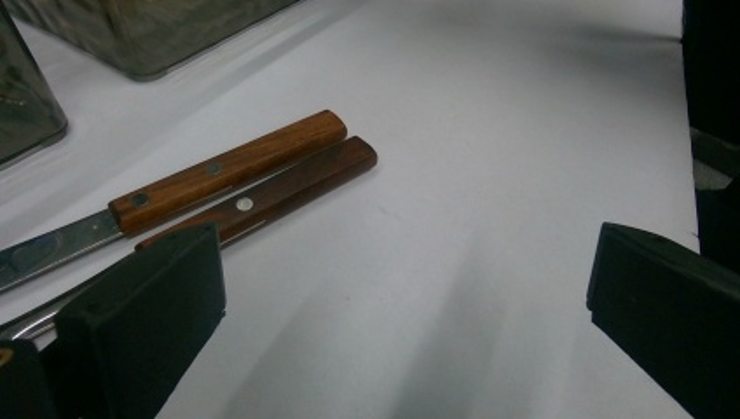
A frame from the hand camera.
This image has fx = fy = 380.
Operator: What is the maximum extent of the brown wooden handle at (x=156, y=203) in inches? Leave out the unit.
Robot: 3.8
Operator: Planning a pinch grasp on the brown wooden handle at (x=156, y=203): how wide is it in inches? Leave out the unit.
Robot: 0.6
Operator: what depth is the brown wooden handle at (x=156, y=203) at
Report lengths in inches. Leave out the unit.
Robot: 5.3
